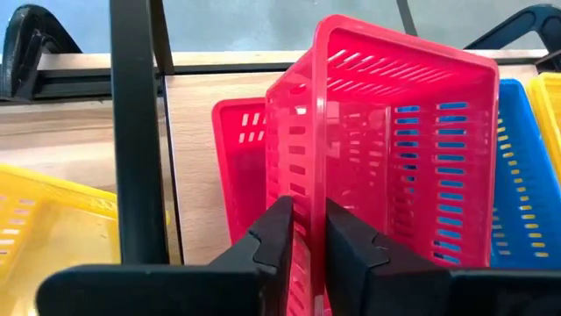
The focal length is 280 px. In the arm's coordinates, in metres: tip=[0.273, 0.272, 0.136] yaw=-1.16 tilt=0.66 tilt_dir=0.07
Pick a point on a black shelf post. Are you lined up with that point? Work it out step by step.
Black shelf post: pixel (138, 132)
Spot straight below the gripper: (252, 226)
Gap right in the picture: about -0.058 m
Gap up in the picture: about 0.018 m
Picture right, in the arm's axes = (cos(yaw), sin(yaw)) = (cos(-1.16), sin(-1.16)) = (0.399, -0.917)
Picture up, in the arm's axes = (-sin(yaw), cos(yaw)) = (0.917, 0.399)
Move = gap right * picture right + gap up * picture up = -0.058 * (0.399, -0.917) + 0.018 * (0.917, 0.399) = (-0.007, 0.060) m
Goal = tip + move = (0.273, 0.272) + (-0.007, 0.060) = (0.266, 0.332) m
Length of the move = sqrt((-0.007)^2 + 0.060^2) = 0.060 m
Lined up (within 0.02 m)? 0.060 >= 0.02, so no
